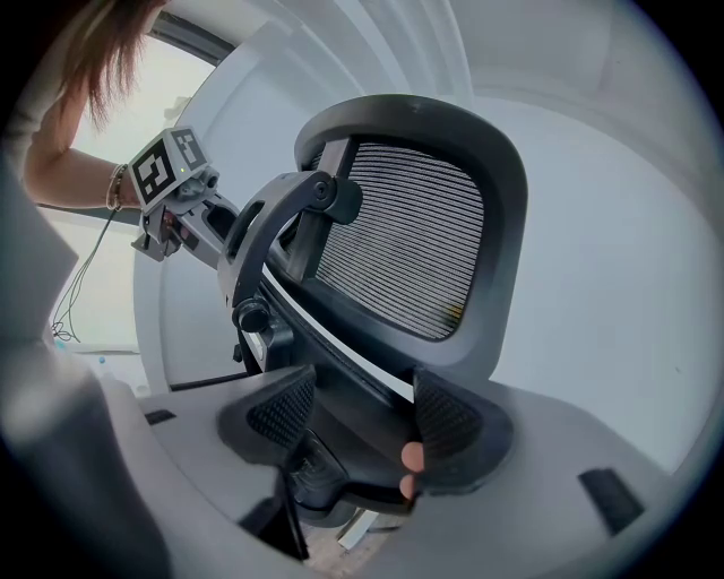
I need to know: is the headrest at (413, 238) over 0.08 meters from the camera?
yes

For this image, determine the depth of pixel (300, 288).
0.123 meters

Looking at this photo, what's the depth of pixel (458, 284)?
0.100 meters

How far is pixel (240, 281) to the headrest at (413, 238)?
0.116 meters

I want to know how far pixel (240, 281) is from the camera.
0.097 meters

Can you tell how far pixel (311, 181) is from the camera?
0.100 meters

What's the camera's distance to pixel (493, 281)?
0.092 meters

